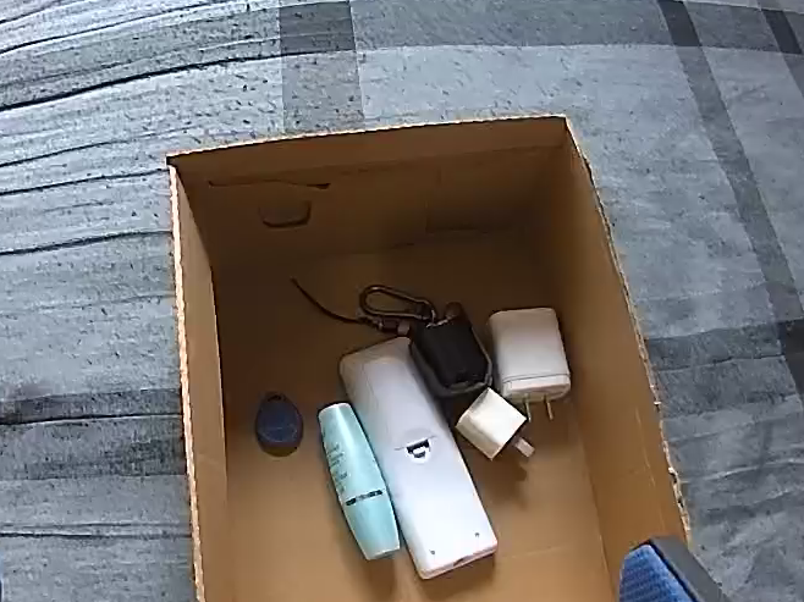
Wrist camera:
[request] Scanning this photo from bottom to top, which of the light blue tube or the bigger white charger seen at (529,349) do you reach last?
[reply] the bigger white charger
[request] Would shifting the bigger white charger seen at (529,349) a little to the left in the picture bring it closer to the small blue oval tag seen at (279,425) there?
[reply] yes
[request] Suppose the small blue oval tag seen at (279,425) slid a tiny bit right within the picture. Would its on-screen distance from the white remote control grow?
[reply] no
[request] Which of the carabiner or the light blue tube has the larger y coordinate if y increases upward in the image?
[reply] the carabiner
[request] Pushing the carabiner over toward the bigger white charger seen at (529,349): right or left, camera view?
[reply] right
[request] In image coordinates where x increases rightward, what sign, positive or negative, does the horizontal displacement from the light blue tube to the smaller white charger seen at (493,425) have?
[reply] positive
